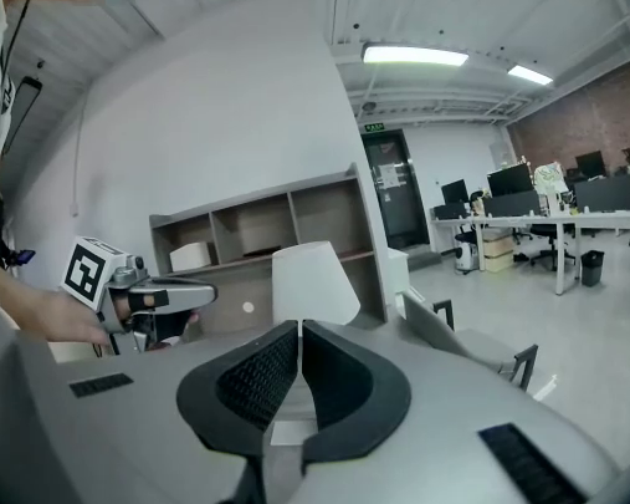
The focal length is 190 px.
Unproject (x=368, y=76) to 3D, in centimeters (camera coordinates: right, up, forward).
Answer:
(71.6, 219.1, 173.3)

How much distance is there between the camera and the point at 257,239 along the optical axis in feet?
2.610

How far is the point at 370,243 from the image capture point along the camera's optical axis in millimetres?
678

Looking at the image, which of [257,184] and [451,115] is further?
[451,115]

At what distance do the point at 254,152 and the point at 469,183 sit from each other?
4.514 metres

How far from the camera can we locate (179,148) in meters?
0.719

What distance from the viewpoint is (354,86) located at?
1915mm

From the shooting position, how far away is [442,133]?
10.194 feet

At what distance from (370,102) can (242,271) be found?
2684mm

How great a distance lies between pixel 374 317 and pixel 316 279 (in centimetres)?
47.4

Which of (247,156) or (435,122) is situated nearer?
(247,156)

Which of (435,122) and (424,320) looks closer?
(424,320)

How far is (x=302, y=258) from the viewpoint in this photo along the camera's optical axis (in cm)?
40.6

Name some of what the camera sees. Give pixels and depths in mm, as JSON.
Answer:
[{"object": "lamp shade", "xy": [312, 281], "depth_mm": 408}]

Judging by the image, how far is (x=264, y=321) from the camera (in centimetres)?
84.2

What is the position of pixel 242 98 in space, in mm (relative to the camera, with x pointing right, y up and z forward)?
(-351, 735, 694)

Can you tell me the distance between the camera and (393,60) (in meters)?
1.122

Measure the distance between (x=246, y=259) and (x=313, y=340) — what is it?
0.656 metres
